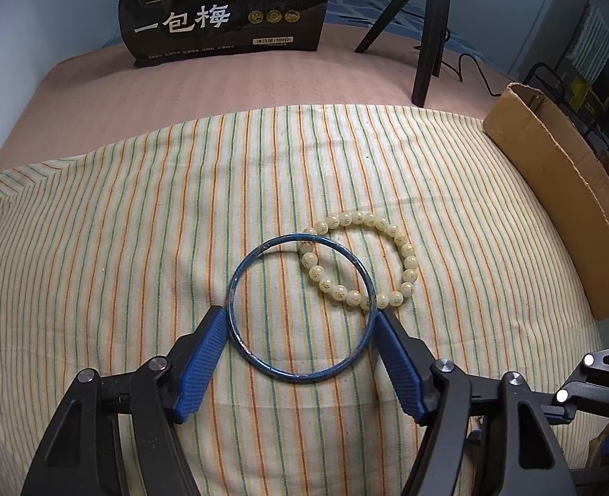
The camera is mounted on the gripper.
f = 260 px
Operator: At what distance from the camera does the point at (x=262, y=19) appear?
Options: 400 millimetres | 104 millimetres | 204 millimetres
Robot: 204 millimetres
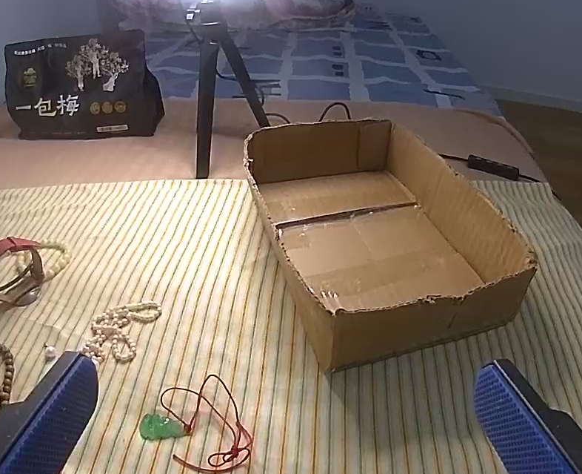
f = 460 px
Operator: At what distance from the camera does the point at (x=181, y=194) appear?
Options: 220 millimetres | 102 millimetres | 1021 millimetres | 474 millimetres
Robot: 474 millimetres
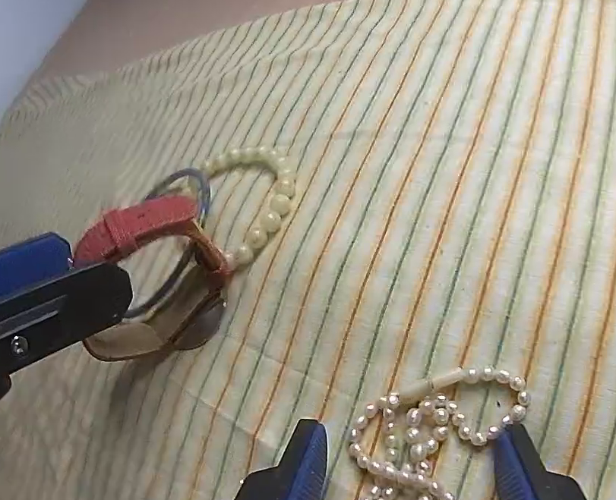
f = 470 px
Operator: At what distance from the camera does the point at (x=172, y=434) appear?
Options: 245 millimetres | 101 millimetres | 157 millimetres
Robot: 157 millimetres
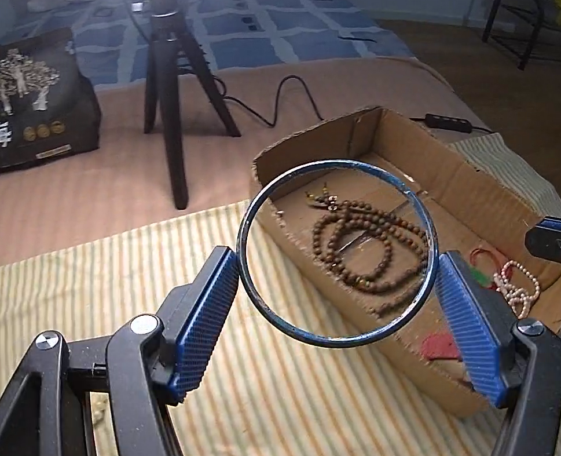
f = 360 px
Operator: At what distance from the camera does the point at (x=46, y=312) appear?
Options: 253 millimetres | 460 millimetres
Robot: 253 millimetres
